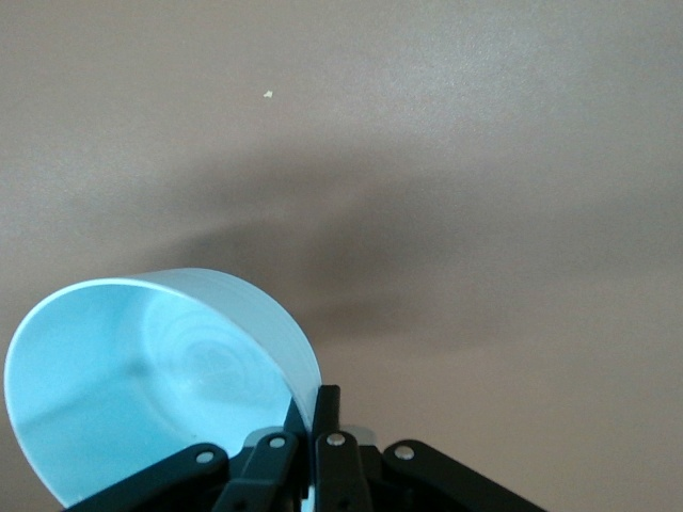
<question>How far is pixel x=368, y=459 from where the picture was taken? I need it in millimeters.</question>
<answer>Roughly 115 millimeters from the viewpoint.</answer>
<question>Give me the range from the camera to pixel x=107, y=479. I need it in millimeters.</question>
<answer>The camera is 165 millimeters from pixel x=107, y=479.</answer>
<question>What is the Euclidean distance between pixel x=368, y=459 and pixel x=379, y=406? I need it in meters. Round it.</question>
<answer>My estimate is 0.19 meters.</answer>
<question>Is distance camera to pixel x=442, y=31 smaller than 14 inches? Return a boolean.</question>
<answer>true</answer>
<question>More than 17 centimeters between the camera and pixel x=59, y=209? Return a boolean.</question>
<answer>true</answer>
